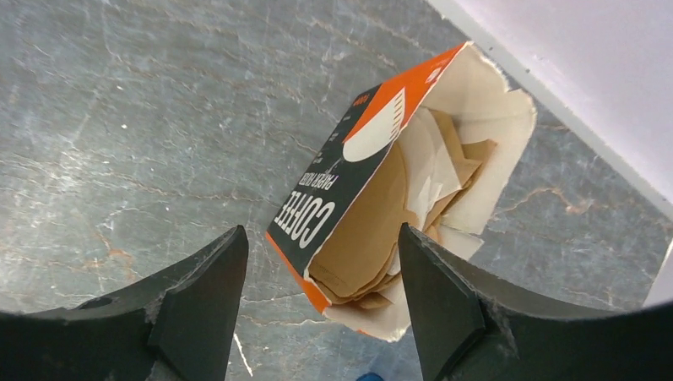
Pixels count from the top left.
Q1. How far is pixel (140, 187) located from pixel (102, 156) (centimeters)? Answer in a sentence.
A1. Measured point to point, pixel (140, 187) and pixel (102, 156) are 3.2 centimeters apart.

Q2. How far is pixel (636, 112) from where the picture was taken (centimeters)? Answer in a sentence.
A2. The estimated depth of pixel (636, 112) from the camera is 32.8 centimeters.

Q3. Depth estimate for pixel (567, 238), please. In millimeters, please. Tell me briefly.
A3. Pixel (567, 238) has a depth from the camera of 365 millimeters.

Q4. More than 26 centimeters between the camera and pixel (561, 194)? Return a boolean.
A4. True

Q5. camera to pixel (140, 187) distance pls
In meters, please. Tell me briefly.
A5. The distance from the camera to pixel (140, 187) is 0.250 meters.

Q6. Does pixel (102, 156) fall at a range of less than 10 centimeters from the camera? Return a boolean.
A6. False

